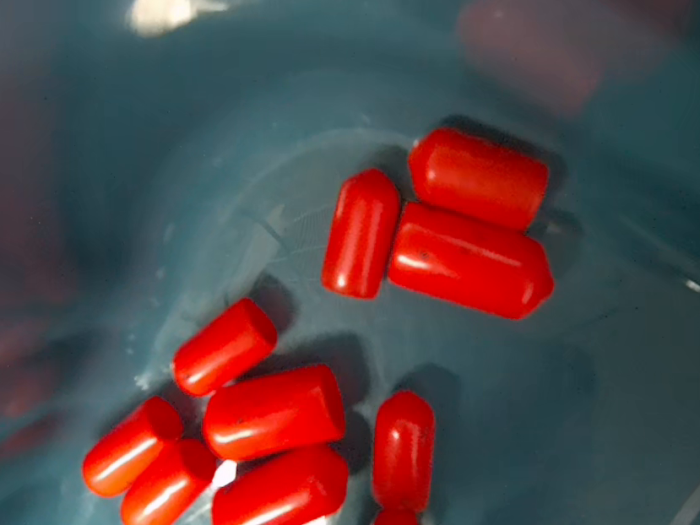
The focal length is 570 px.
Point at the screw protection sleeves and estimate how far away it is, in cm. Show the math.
Position in the image: (274, 420)
Edges: (203, 429), (341, 400)
Size in the image = sqrt((341 - 203)^2 + (429 - 400)^2) = 141 px
Actual size ≈ 2.3 cm
Distance from the camera = focal length * actual size / size in the image = 570 * 2.3 / 141 = 9.3 cm
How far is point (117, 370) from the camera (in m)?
0.10
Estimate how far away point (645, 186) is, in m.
0.09
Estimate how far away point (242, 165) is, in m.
0.09
